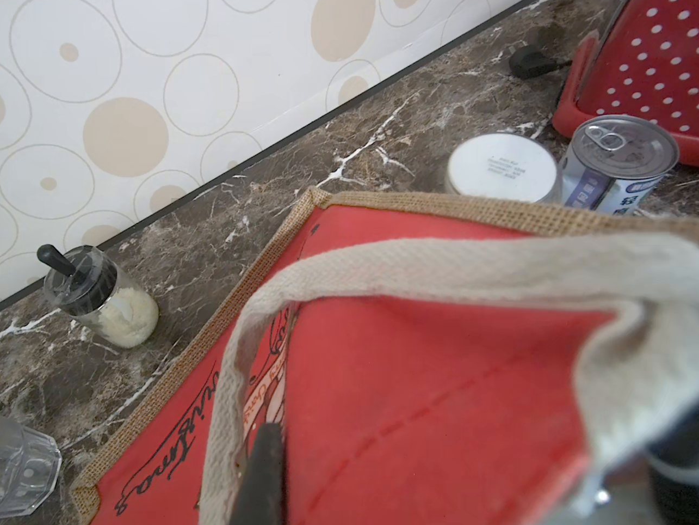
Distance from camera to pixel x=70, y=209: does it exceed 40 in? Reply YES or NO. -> NO
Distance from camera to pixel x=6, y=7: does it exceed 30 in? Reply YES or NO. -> NO
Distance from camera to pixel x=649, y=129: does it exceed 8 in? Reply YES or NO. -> YES
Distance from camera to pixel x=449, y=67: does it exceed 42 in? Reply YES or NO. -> NO
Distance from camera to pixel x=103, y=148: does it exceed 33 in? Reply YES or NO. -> NO
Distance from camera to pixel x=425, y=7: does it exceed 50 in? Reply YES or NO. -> NO
